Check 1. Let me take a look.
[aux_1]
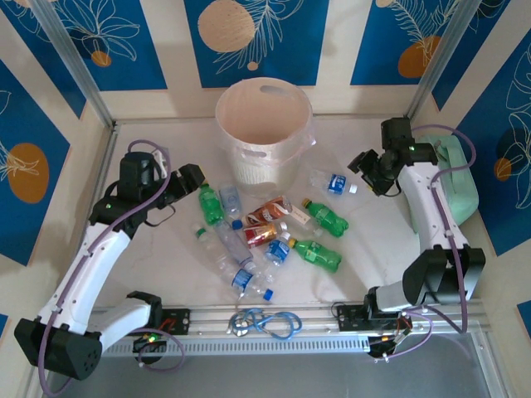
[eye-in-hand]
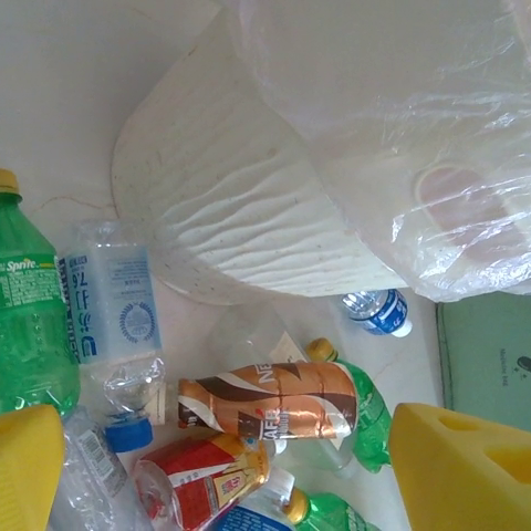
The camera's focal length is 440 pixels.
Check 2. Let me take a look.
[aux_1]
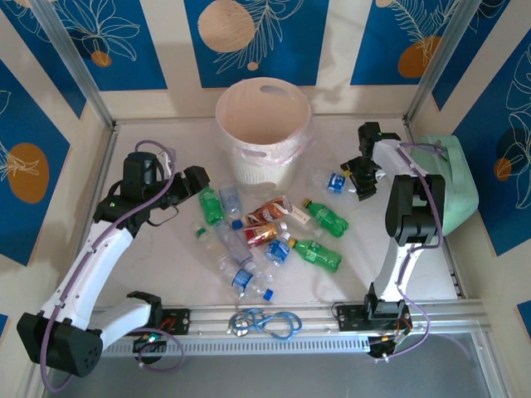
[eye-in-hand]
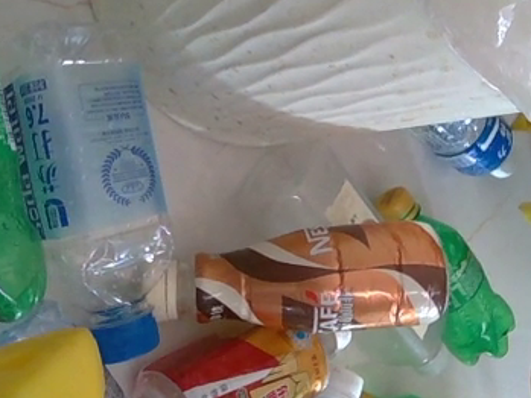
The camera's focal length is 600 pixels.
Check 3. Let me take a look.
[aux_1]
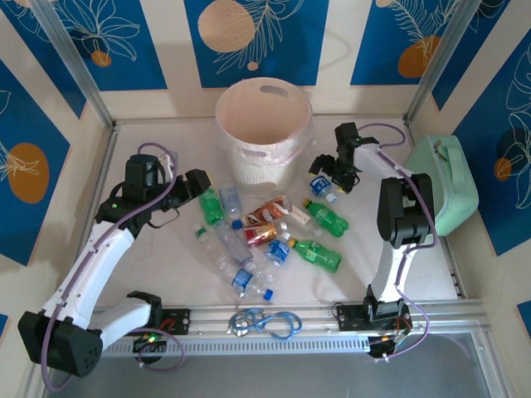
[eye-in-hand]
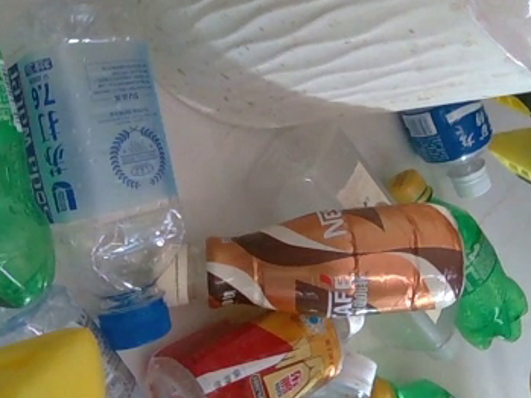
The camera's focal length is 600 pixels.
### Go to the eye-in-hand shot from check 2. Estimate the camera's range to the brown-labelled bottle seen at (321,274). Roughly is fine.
31 cm

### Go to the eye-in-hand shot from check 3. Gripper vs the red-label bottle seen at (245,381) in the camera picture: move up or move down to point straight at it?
down

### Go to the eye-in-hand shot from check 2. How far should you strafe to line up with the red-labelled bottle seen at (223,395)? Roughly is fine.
4 cm left

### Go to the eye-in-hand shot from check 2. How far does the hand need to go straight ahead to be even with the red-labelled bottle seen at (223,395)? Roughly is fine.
14 cm

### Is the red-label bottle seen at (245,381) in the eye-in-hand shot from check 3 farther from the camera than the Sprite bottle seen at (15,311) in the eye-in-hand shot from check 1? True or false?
true

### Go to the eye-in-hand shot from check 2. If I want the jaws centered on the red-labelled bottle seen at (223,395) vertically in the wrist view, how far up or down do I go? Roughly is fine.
17 cm down

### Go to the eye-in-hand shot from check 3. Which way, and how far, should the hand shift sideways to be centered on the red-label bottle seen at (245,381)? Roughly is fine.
3 cm left

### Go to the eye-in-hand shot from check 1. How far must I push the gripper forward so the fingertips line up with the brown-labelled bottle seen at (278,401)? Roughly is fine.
18 cm

